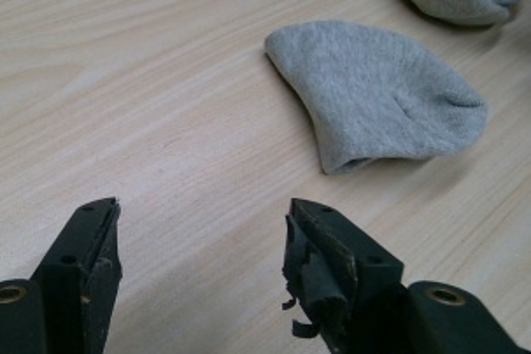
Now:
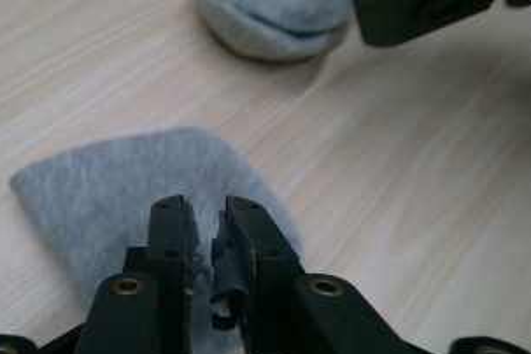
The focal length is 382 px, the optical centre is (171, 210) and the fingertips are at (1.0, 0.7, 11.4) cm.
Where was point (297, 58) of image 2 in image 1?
[481, 24]
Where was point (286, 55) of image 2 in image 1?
[480, 16]
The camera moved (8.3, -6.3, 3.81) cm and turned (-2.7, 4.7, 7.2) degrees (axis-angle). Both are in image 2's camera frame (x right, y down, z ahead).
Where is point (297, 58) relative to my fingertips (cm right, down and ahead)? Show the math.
Match in image 1: (481, 24)
Lens distortion: small
With the camera's turn undone = (481, 24) rotated by (2.7, -4.7, -7.2) degrees = (414, -22)
Disparity in x = 414 − 297 = 117 px
Pixels from centre = 414 − 171 = 243 px
Depth = (focal length × move right − pixels from centre × move ahead) / disparity = (382 × 8.3 − 243 × 3.81) / 117 = (3170.6 − 925.83) / 117 = 2244.77 / 117 = 19.2 cm
Right of the camera = (x − centre x) × depth / focal length = (297 − 171) × 19.2 / 382 = 6.3 cm
Down from the camera = (y − centre y) × depth / focal length = (58 − 210) × 19.2 / 382 = -7.6 cm
From the fingertips = (right, down, depth) − fingertips = (6.3, -7.6, 19.2) − (1.0, 0.7, 11.4) = (5.3, -8.3, 7.8) cm
Between the fingers? no
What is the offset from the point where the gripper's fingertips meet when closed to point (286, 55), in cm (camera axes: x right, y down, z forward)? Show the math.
Match in image 1: (480, 16)
Lens distortion: small
With the camera's turn undone = (480, 16) rotated by (2.7, -4.7, -7.2) degrees = (412, -30)
Disparity in x = 412 − 286 = 126 px
Pixels from centre = 412 − 171 = 241 px
Depth = (focal length × move right − pixels from centre × move ahead) / disparity = (382 × 8.3 − 241 × 3.81) / 126 = (3170.6 − 918.21) / 126 = 2252.39 / 126 = 17.9 cm
Right of the camera = (x − centre x) × depth / focal length = (286 − 171) × 17.9 / 382 = 5.4 cm
Down from the camera = (y − centre y) × depth / focal length = (55 − 210) × 17.9 / 382 = -7.3 cm
From the fingertips = (right, down, depth) − fingertips = (5.4, -7.3, 17.9) − (1.0, 0.7, 11.4) = (4.4, -8.0, 6.5) cm
Between the fingers? no
